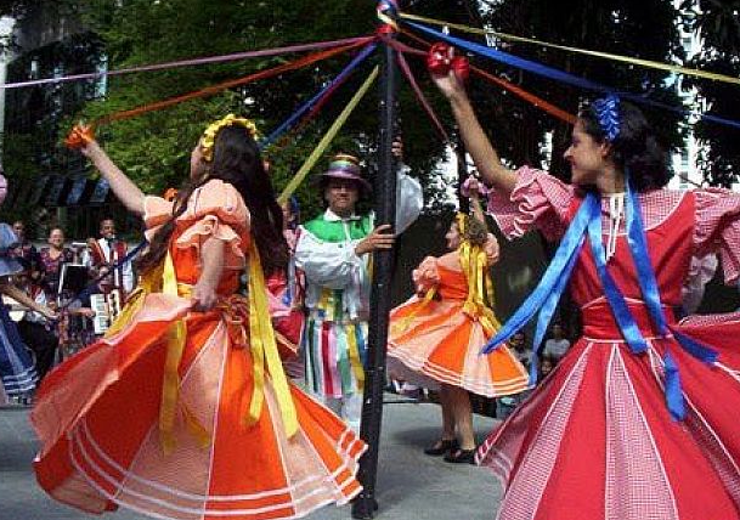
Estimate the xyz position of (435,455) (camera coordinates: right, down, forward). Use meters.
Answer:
(0.45, 1.33, 8.85)

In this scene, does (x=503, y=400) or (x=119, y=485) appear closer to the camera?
(x=119, y=485)

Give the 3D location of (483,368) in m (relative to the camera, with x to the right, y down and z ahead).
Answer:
(0.74, 0.71, 8.53)

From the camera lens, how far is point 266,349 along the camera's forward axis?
440 cm

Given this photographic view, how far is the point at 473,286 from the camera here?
893cm

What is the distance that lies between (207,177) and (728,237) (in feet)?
5.56

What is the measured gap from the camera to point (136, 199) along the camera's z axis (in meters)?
4.68

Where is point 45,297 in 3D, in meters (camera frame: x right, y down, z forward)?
(-3.32, 0.38, 13.20)

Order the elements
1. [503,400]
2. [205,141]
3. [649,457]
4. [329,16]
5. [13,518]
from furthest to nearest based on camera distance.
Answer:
1. [329,16]
2. [503,400]
3. [13,518]
4. [205,141]
5. [649,457]

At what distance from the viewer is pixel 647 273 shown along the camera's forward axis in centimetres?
401

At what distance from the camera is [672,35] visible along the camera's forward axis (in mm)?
12900

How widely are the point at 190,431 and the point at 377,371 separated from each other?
242 centimetres

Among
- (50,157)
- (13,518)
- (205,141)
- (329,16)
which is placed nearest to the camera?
(205,141)

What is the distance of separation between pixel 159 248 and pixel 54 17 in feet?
52.7

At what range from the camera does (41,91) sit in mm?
44583

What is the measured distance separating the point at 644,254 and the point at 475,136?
639mm

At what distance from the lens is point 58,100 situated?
4356cm

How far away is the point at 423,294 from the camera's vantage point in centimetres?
940

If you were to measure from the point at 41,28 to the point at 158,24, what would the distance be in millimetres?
23668

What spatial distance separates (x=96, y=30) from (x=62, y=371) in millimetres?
21436

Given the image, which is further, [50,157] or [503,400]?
[50,157]

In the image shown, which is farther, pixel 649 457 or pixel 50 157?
pixel 50 157

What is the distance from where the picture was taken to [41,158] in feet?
129
